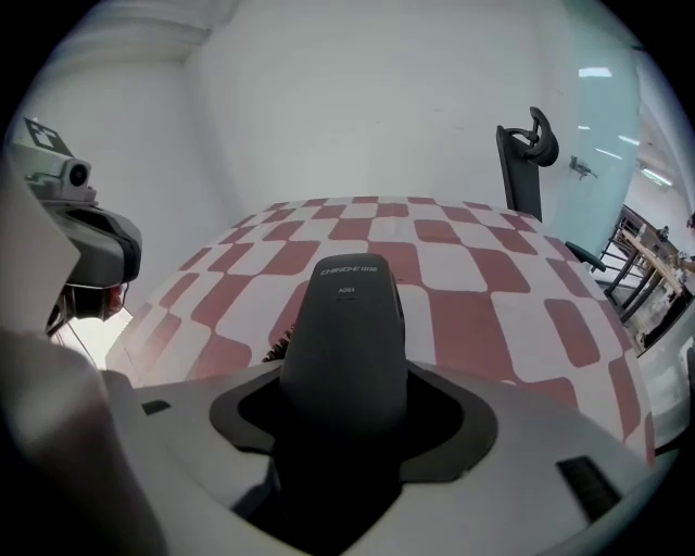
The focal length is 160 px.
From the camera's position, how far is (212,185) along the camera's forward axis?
0.982 metres

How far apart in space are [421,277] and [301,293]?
0.424 ft

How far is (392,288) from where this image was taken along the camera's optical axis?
0.369ft

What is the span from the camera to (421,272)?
0.566ft

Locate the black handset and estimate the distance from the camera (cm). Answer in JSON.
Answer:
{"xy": [344, 326], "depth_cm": 9.5}

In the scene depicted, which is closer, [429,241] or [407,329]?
[407,329]

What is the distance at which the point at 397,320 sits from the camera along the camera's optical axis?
100 mm

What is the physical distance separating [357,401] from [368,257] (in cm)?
9.4

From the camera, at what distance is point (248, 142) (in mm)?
762

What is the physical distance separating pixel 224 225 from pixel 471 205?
1.619 m

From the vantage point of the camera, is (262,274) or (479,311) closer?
(479,311)

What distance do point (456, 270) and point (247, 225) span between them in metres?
0.456

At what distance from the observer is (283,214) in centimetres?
38.4

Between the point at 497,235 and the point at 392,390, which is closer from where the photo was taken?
the point at 392,390

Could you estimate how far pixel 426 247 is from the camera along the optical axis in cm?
20.7

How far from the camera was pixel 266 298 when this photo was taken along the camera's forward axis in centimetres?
16.9

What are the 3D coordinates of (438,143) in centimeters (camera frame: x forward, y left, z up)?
(62.2, -44.4, 67.0)

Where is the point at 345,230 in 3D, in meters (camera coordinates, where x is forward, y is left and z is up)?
(0.266, 0.005, 0.079)
